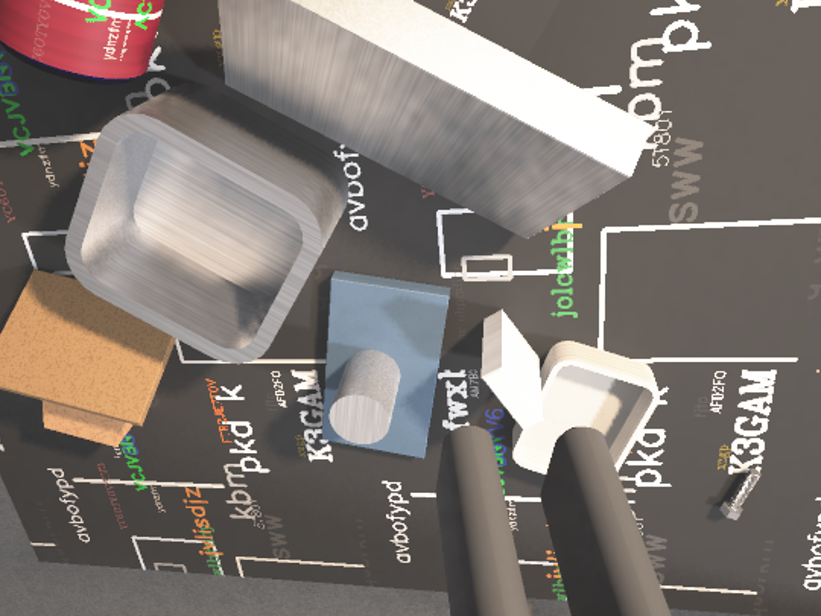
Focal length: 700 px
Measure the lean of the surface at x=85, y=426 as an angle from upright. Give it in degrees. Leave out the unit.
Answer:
90
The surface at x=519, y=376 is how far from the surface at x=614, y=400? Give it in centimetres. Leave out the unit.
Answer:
7.6
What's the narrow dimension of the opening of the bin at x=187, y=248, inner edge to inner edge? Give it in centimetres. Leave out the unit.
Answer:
8.0
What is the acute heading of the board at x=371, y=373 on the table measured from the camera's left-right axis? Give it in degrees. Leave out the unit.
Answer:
84
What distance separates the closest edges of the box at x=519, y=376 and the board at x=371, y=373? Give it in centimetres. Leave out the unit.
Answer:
2.0
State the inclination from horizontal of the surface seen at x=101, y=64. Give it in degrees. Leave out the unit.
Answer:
49
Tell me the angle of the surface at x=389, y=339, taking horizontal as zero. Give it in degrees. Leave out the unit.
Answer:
0
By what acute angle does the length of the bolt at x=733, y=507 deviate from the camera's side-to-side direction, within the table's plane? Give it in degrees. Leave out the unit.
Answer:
77
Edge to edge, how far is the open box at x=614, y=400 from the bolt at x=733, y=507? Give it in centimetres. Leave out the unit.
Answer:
6.5
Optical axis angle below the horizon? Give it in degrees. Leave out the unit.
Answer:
60
